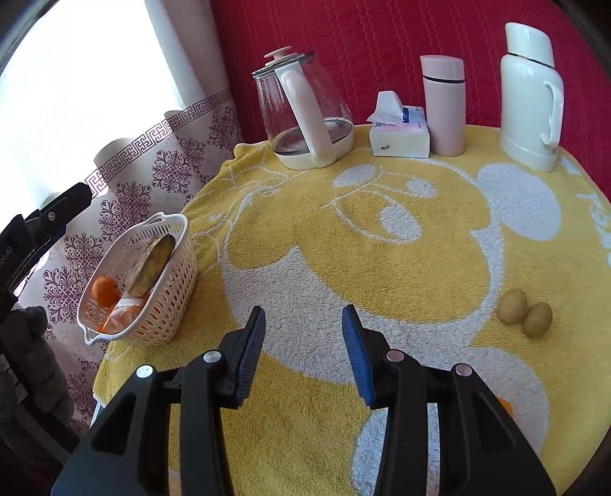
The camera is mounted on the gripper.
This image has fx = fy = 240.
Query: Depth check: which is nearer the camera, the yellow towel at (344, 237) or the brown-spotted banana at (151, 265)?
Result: The brown-spotted banana.
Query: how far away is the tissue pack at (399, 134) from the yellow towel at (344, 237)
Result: 19.1 cm.
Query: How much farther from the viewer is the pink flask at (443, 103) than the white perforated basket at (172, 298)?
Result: 3.8 cm.
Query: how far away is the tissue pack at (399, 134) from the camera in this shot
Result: 29.1 cm.
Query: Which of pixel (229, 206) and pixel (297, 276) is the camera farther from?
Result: Pixel (229, 206).
